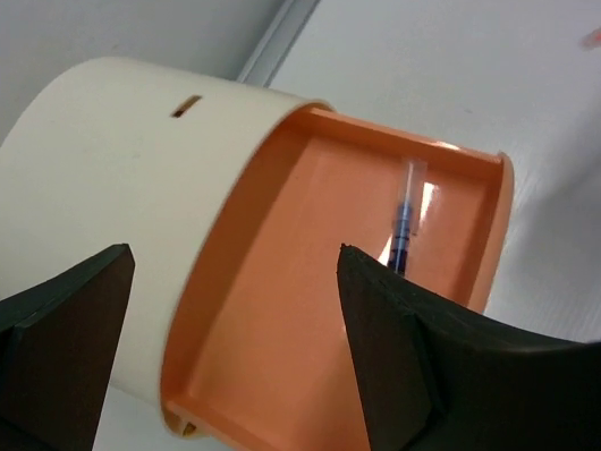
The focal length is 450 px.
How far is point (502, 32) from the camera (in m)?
0.46
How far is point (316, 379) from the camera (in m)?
0.24
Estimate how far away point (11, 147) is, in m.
0.27
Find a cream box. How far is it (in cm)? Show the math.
Position in the image: (100, 168)
Endpoints: (178, 436), (278, 93)
Size in the image = √((278 - 178)² + (436 - 93)²) = 357 px
Physical size ≈ 20.3 cm
Distance from the camera = focal length · physical size / size in the image = 450 · 20.3 / 357 = 25.6 cm
